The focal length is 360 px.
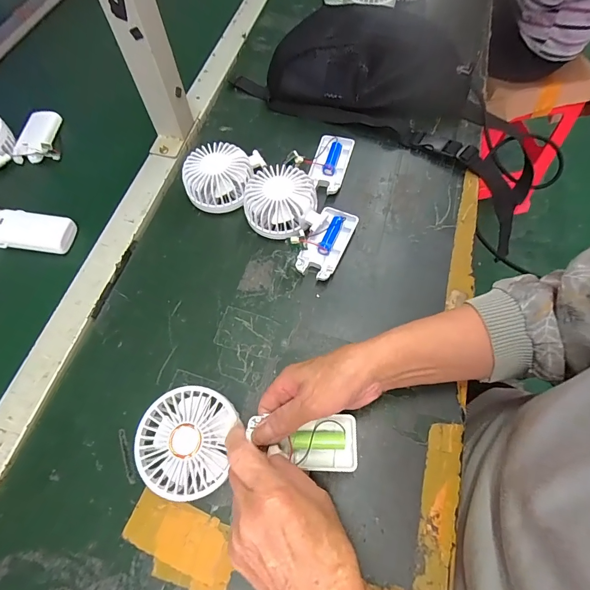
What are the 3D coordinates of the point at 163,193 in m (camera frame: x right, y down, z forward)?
(-0.173, -0.133, 0.471)

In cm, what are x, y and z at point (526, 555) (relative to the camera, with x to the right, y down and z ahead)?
(14.4, 16.3, 22.3)

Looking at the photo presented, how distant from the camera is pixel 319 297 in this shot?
398mm

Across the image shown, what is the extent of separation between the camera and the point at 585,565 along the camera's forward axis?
0.629 ft

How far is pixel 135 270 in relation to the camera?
42.1 centimetres

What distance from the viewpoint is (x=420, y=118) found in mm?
511

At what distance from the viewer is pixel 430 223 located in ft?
1.42

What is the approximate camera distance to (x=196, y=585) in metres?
0.29

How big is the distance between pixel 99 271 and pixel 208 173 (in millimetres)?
170

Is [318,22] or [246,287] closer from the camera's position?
[246,287]

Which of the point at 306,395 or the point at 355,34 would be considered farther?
the point at 355,34

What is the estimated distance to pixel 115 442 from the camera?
1.122 feet

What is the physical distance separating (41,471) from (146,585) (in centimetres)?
14.1

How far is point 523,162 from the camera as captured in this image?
0.49m

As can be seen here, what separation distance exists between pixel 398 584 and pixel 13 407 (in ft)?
1.26

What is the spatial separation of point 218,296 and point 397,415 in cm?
22.7

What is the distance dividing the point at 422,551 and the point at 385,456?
74mm

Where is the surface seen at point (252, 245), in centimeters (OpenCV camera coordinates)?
(-5.1, -6.0, 43.4)

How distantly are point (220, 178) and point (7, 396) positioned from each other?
317 millimetres

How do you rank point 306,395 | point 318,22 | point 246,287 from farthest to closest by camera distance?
point 318,22 > point 246,287 > point 306,395

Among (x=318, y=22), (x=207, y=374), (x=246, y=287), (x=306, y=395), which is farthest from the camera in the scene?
(x=318, y=22)

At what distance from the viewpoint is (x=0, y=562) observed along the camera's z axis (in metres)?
0.30
